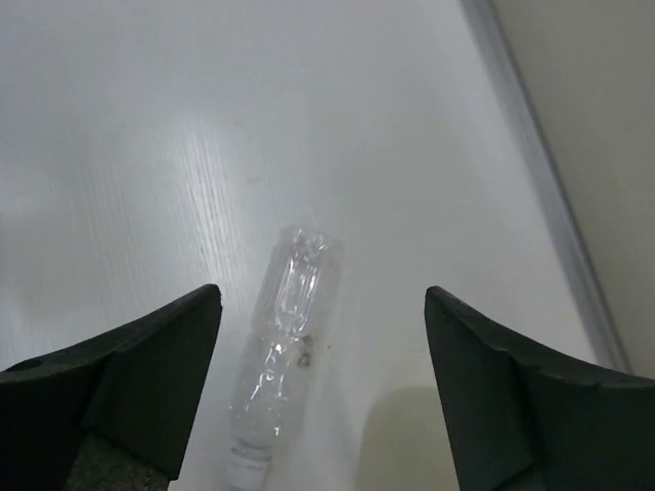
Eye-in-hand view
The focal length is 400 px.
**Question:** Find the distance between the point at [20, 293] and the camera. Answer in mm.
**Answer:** approx. 333 millimeters

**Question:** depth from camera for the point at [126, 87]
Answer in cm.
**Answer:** approx. 39.7 centimeters

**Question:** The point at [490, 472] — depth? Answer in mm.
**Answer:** approx. 80 millimeters

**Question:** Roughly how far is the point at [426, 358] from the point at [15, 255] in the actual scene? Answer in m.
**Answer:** approx. 0.385 meters

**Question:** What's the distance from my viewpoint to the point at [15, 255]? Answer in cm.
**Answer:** approx. 33.9 centimeters

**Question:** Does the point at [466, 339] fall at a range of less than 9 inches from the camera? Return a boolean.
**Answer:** true

